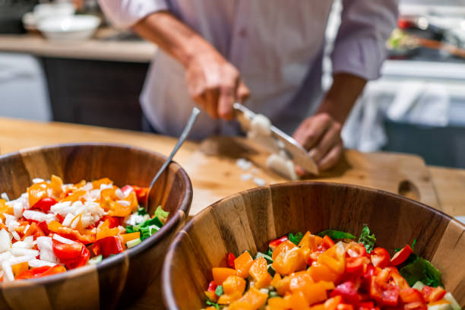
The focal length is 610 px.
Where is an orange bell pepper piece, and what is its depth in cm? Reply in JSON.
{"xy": [289, 261], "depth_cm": 61.5}
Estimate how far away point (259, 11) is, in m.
0.996
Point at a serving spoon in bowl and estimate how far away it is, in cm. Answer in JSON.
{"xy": [173, 151], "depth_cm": 73.9}
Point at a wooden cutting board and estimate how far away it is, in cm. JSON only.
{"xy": [349, 171], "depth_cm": 92.1}
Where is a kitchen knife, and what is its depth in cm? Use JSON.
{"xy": [279, 140], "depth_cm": 90.2}
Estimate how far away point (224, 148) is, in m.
0.991
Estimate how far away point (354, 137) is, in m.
1.582
